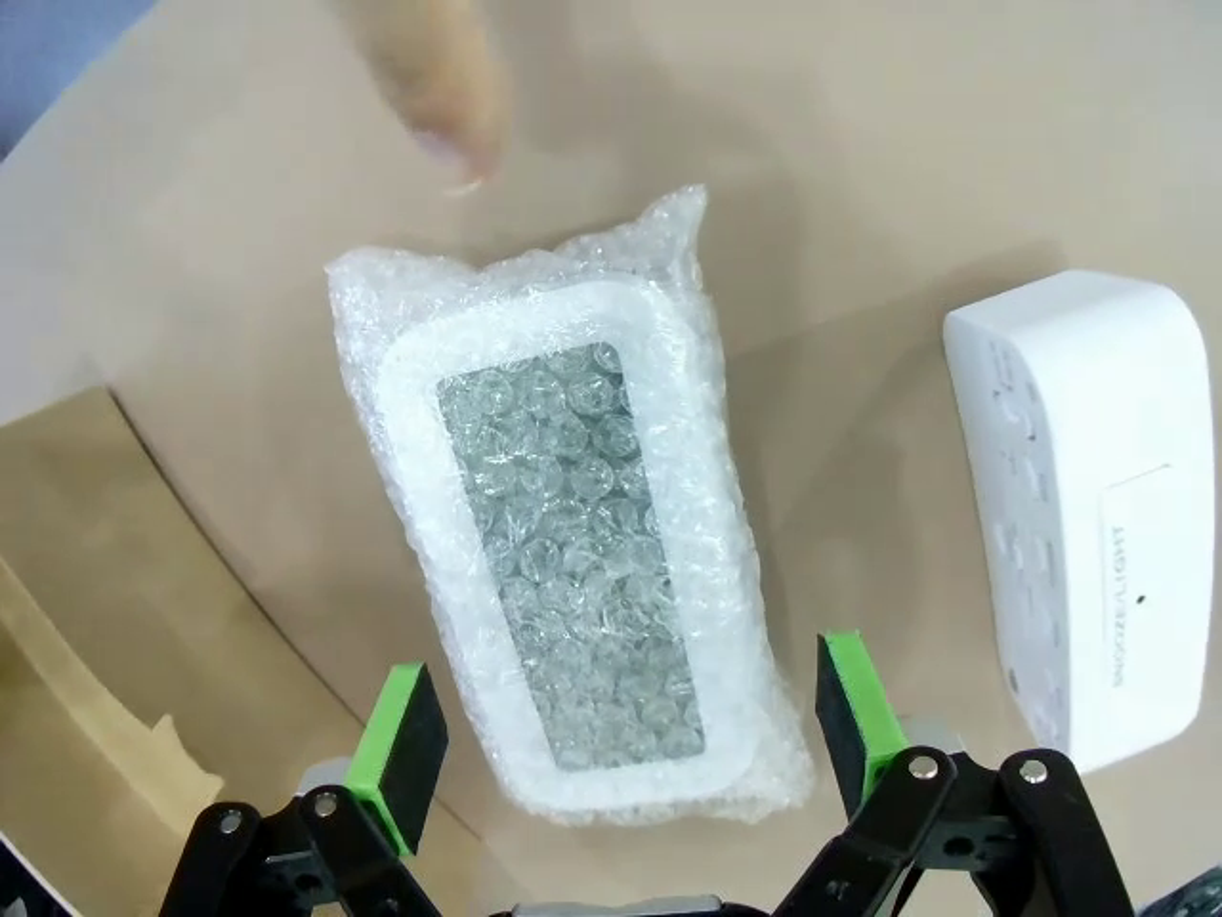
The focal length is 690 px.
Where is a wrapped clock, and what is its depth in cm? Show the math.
Location: (575, 575)
Opposite edges: (419, 559), (739, 500)
Size in pixels = sqrt((739 - 419)**2 + (559 - 500)**2) = 325 px
Physical size ~ 7.4 cm
Depth = focal length * physical size / size in pixels = 690 * 7.4 / 325 = 15.7 cm
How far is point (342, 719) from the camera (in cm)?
23.9
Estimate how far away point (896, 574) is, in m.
0.210
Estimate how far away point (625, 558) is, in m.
0.154
